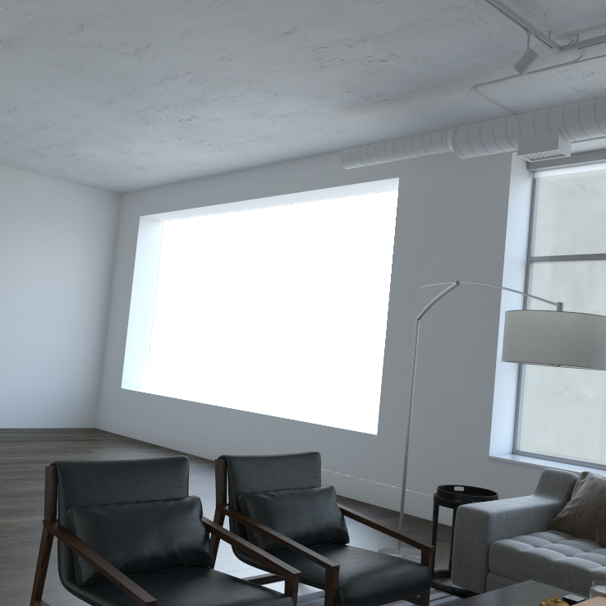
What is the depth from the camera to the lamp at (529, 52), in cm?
409.2
